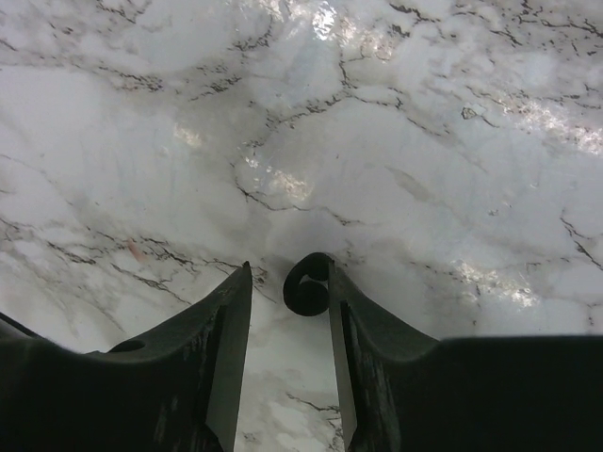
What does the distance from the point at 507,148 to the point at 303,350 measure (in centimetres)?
12.3

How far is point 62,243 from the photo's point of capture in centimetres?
19.6

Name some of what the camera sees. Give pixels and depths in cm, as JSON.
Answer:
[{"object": "table", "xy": [377, 141], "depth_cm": 14.0}]

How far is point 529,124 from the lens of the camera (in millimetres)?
126

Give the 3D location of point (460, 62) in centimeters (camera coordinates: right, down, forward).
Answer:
(5.4, -5.7, 12.6)

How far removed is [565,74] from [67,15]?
195mm

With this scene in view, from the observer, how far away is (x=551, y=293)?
141 mm

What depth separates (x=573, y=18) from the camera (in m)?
0.12

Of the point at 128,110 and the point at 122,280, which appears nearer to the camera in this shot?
the point at 128,110

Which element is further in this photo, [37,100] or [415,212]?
[37,100]

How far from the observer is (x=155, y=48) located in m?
0.15

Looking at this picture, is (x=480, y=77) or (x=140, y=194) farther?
(x=140, y=194)

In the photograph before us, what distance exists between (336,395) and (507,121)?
14.2cm

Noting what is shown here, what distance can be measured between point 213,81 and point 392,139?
0.07 m

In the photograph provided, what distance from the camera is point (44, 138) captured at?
0.586 ft

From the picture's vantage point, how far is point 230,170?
0.16 metres

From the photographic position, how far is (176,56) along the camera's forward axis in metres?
0.15

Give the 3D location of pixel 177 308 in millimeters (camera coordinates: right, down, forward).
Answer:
(-65, 41, 189)
